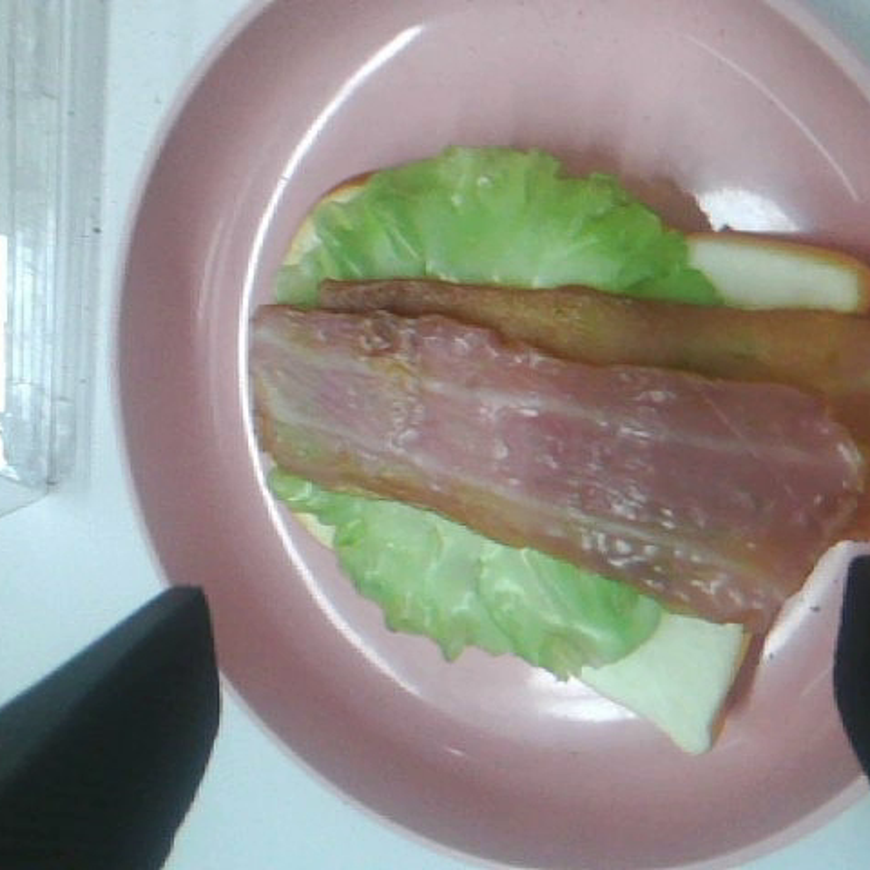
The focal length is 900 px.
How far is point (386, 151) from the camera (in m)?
0.220
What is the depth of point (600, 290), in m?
0.180
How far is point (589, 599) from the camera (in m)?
0.190
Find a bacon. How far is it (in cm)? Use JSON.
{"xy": [700, 490], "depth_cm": 17.3}
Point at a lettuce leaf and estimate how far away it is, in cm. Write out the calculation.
Pixel: (483, 216)
Endpoints: (497, 149), (497, 281)
Size in pixels = 281 - 149 = 132 px
Actual size ≈ 2.8 cm
Distance = focal length * actual size / size in pixels = 900 * 2.8 / 132 = 19.1 cm
